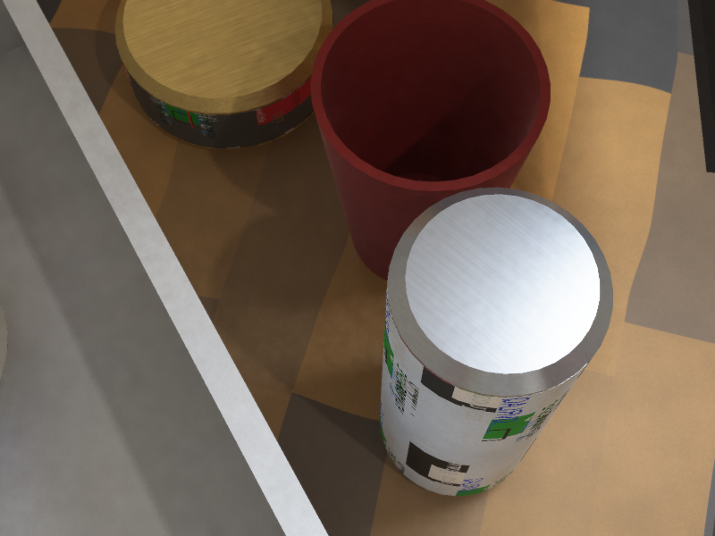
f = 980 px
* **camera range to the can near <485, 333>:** 22.1 centimeters.
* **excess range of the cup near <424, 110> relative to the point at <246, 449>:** 12.5 centimeters.
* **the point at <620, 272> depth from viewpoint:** 37.2 centimeters.
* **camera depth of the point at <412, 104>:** 34.7 centimeters.
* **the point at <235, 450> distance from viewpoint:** 34.3 centimeters.
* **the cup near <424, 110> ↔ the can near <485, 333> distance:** 14.8 centimeters.
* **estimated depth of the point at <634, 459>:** 34.4 centimeters.
